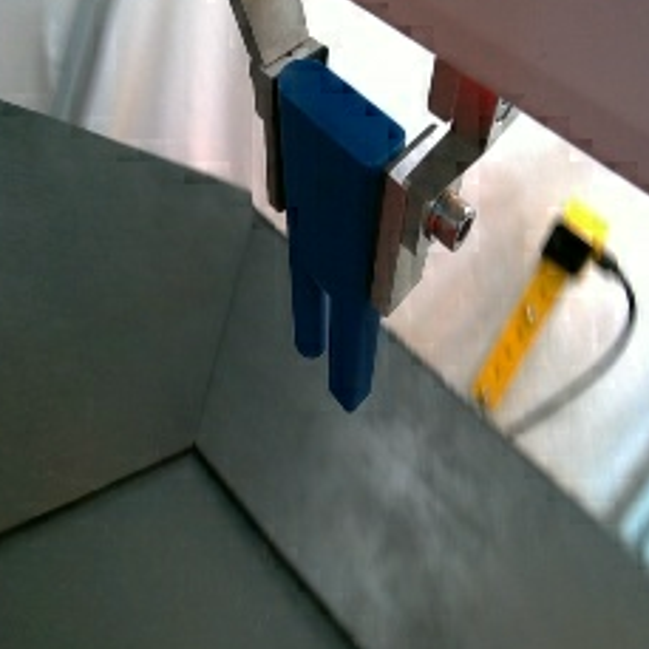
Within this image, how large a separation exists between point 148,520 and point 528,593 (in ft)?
1.025

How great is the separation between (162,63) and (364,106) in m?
0.715

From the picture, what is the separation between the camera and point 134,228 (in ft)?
1.206

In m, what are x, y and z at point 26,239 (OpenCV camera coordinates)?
(-0.197, -0.042, 0.286)

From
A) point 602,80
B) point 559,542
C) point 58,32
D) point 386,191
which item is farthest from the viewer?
point 58,32

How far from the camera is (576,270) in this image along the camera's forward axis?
434 mm

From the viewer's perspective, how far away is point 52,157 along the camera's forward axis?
0.308 metres

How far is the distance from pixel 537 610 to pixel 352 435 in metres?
0.186

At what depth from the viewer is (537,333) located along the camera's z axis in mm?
465

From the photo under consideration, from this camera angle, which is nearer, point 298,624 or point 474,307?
point 298,624

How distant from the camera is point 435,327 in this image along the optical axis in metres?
0.542

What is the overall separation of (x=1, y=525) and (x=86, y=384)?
0.084 metres

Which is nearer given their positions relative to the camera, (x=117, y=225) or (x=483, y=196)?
(x=117, y=225)

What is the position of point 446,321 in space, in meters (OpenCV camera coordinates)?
(0.146, -0.003, 0.538)

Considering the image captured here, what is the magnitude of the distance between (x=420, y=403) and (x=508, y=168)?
225mm

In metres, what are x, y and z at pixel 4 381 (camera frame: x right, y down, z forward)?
(-0.197, 0.026, 0.266)

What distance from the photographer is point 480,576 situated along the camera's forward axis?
37.6 cm

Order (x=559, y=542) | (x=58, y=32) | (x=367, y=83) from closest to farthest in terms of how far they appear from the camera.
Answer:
(x=559, y=542) → (x=367, y=83) → (x=58, y=32)

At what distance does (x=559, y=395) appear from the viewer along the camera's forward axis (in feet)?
1.636

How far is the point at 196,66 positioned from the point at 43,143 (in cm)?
43.8

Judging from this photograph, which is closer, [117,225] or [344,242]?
[344,242]

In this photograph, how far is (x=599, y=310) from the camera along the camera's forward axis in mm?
482

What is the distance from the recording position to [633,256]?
0.464 metres
